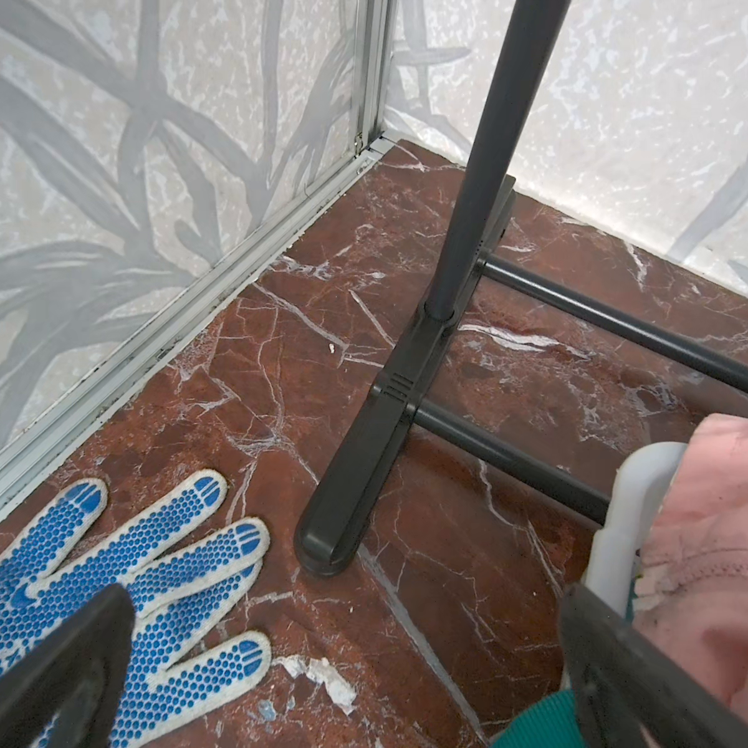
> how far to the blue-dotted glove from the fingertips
My estimate: 18.4 centimetres.
